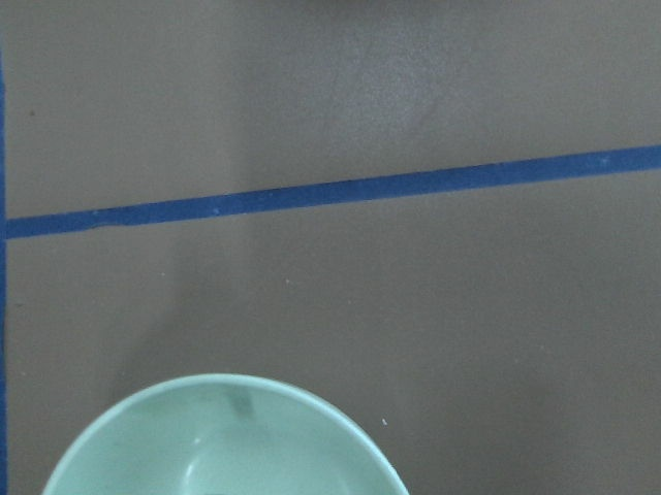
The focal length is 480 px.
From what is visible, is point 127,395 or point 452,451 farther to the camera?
point 127,395

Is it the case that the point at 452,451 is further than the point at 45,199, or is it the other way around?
the point at 45,199

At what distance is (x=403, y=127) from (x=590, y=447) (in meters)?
0.153

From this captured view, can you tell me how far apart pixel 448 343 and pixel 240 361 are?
0.091 m

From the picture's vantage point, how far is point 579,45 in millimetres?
204

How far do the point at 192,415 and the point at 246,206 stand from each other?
9.2cm

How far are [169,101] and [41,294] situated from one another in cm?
11.1

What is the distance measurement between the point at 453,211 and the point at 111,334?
165 millimetres

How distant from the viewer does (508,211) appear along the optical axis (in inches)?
7.99

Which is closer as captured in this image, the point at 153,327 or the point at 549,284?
the point at 549,284

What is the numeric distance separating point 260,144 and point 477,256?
0.356 ft

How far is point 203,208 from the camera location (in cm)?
22.0

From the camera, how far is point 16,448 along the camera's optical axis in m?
0.223

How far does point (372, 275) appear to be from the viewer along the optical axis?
208mm

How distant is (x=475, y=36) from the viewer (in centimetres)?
21.0

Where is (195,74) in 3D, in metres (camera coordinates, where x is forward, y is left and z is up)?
(0.226, 0.064, 0.081)

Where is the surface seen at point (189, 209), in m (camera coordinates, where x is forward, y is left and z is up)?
(0.221, 0.066, 0.017)

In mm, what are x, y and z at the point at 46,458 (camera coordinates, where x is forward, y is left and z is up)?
(221, 132, -99)

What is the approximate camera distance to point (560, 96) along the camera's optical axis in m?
0.204

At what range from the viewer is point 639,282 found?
0.637 ft

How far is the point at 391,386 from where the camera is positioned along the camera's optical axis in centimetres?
20.3
